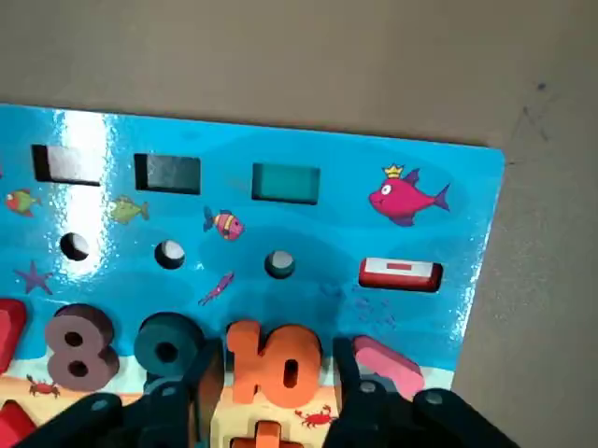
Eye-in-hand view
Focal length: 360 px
the printed pink fish @ (227, 223) less than 3 inches from the end effector fingertips
Options: Yes | No
Yes

the pink block @ (375, 355) less than 2.6 inches from the end effector fingertips
Options: Yes | No
Yes

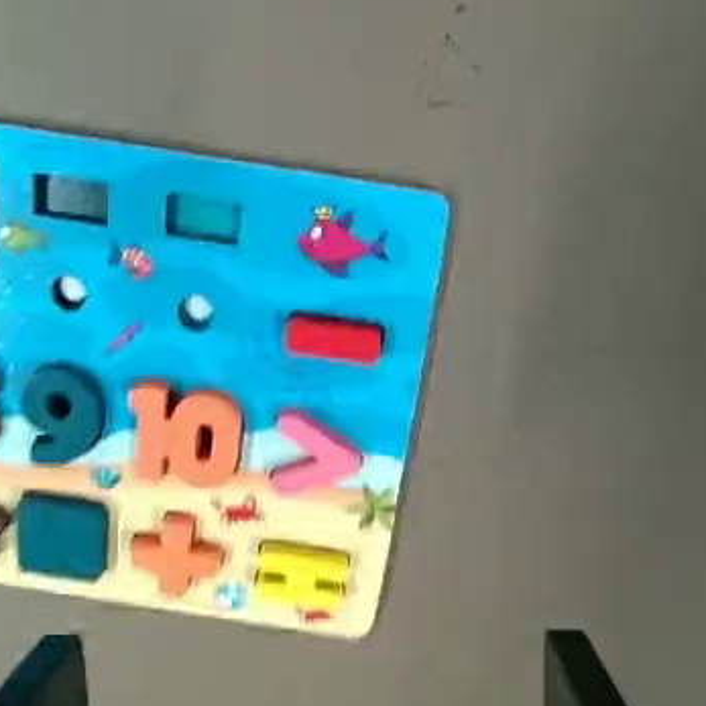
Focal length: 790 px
the printed pink fish @ (328, 245) less than 4 inches from the end effector fingertips
Options: No | Yes
No

the toy board @ (21, 357) less than 10 inches from the end effector fingertips
Options: Yes | No
Yes

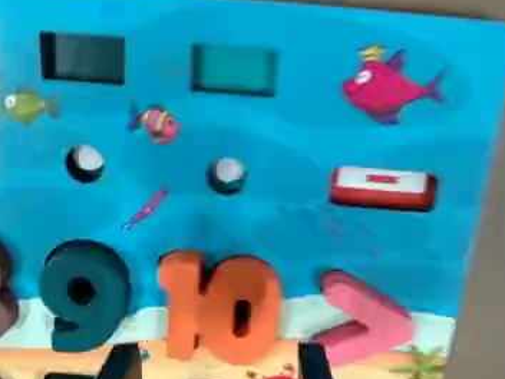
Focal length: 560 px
the pink block @ (380, 326) less than 5.1 inches from the end effector fingertips
Options: Yes | No
Yes

the printed pink fish @ (159, 124) less than 2 inches from the end effector fingertips
Options: No | Yes
No

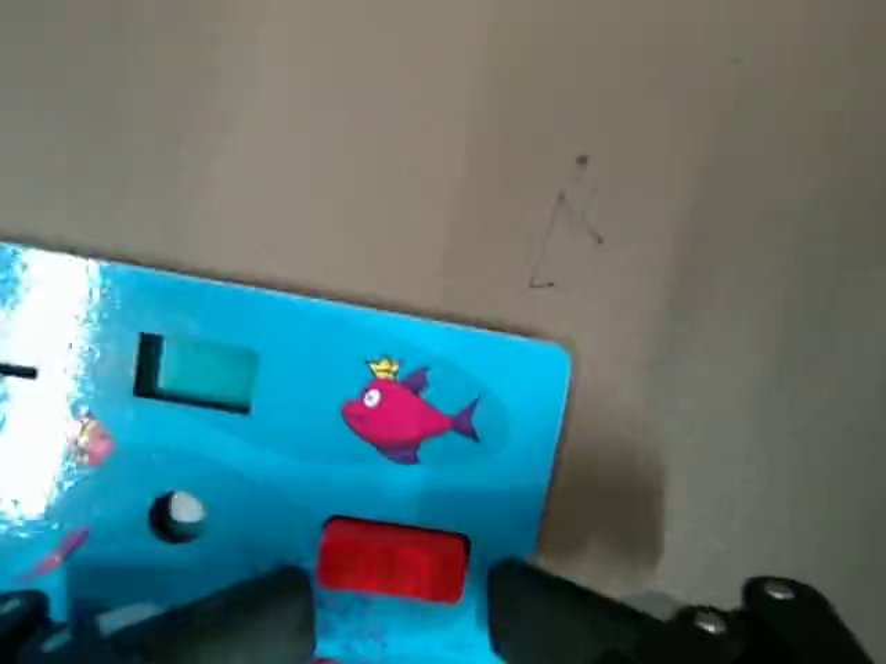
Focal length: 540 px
the printed pink fish @ (75, 538) less than 4.8 inches from the end effector fingertips
Options: No | Yes
Yes

